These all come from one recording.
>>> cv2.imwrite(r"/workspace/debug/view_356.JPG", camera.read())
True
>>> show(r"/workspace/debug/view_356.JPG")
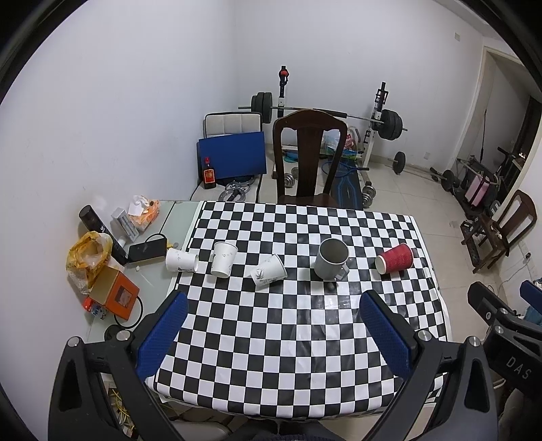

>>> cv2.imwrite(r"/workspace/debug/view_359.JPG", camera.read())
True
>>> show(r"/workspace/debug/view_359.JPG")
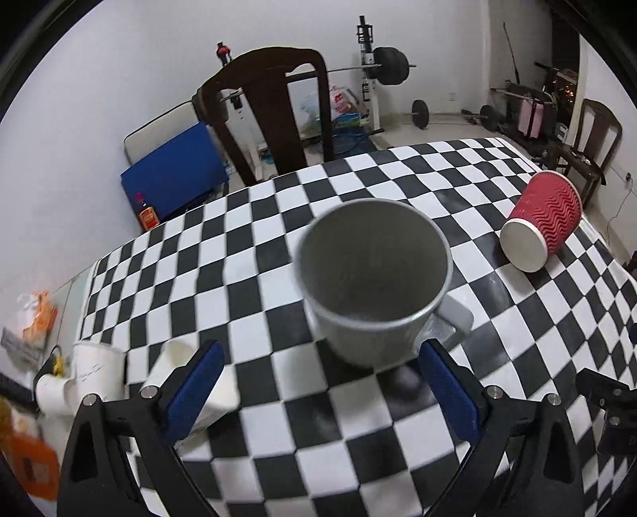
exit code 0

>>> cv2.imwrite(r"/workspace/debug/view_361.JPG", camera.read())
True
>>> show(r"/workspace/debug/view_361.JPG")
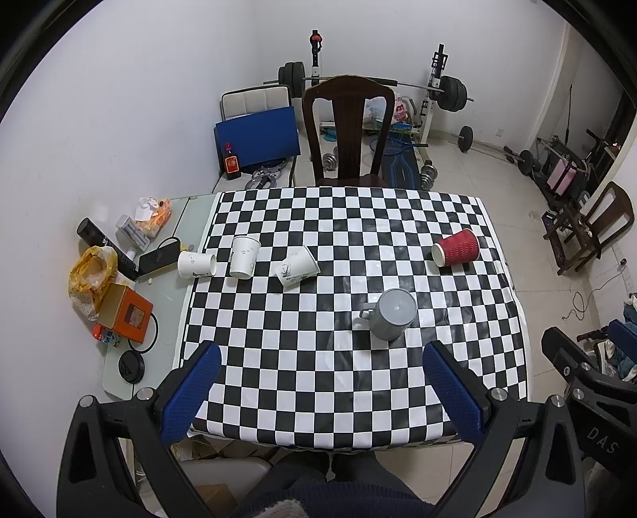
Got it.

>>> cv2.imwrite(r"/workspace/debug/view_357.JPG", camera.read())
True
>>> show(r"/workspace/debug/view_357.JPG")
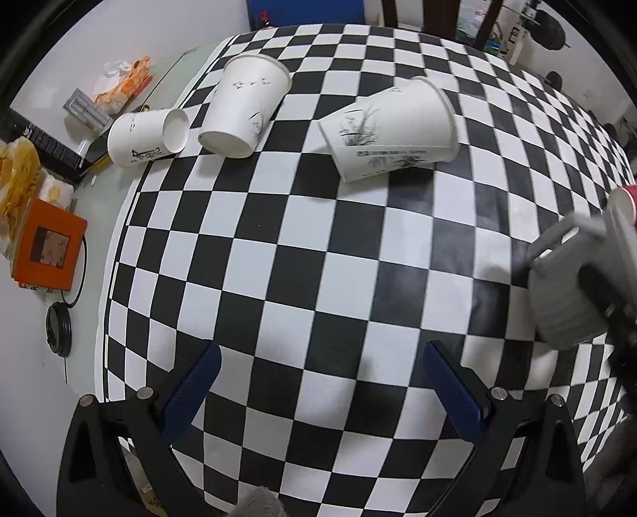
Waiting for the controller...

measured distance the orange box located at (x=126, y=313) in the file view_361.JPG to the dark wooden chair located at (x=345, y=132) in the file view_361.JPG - 113cm.
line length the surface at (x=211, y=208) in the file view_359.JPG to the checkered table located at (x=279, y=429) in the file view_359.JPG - 33cm.
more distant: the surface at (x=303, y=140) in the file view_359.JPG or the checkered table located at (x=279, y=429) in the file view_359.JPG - The surface at (x=303, y=140) in the file view_359.JPG.
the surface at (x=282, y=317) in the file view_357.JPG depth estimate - 18cm.
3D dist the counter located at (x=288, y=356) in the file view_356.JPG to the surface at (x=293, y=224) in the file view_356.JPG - 44cm.
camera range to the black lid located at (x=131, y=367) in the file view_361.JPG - 45cm.
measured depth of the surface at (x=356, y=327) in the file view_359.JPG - 11cm.
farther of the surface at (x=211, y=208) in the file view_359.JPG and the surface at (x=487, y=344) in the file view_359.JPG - The surface at (x=211, y=208) in the file view_359.JPG.
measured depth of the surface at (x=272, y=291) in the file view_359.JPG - 25cm.
